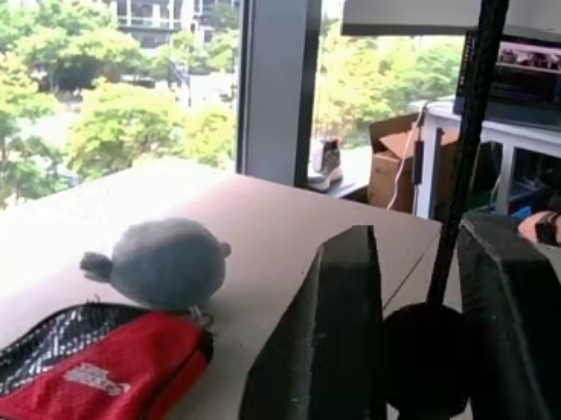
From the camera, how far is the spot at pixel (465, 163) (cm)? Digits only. 8
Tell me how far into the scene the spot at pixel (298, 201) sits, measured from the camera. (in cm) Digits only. 63
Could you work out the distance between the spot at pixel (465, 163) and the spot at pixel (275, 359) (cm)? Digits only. 4
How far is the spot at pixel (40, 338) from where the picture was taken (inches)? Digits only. 14
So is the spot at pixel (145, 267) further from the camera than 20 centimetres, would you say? Yes
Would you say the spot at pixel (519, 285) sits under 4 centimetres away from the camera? No
